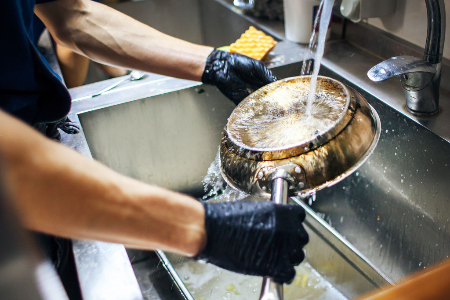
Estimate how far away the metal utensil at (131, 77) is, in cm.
131.3
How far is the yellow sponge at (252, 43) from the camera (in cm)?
132.5
